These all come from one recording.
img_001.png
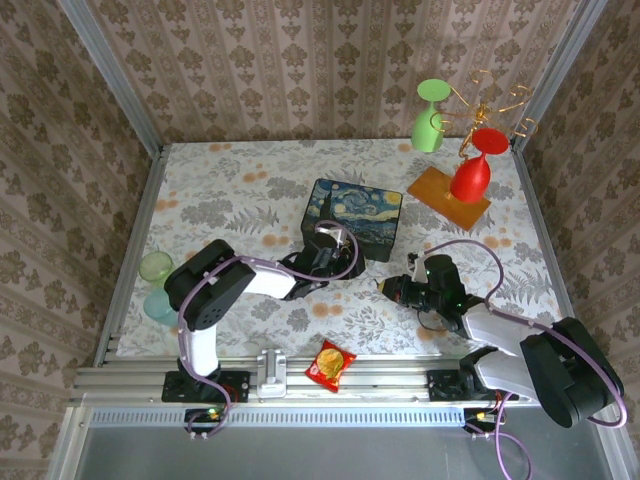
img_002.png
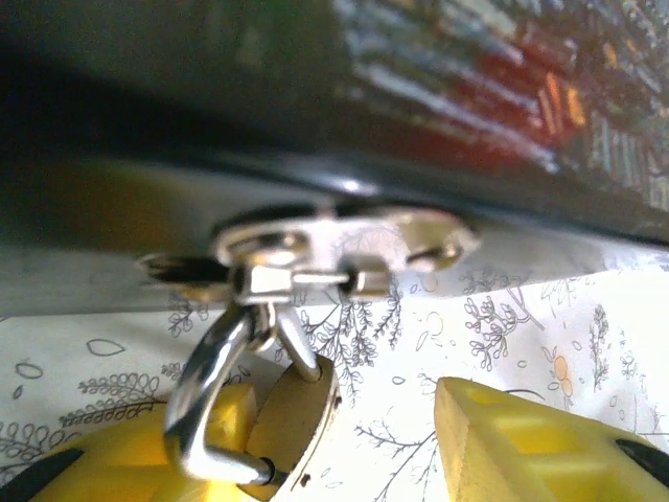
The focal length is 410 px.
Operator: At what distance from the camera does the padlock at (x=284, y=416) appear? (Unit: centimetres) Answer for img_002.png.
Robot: 8.8 cm
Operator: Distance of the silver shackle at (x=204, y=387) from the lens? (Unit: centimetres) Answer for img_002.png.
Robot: 5.3 cm
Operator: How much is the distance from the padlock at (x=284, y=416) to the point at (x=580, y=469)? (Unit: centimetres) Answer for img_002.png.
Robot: 5.6 cm
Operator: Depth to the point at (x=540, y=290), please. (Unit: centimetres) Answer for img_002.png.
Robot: 20.5 cm
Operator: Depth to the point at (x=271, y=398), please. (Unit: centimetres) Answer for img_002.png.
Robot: 9.3 cm
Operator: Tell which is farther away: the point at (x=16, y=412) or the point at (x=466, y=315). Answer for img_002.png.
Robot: the point at (x=466, y=315)
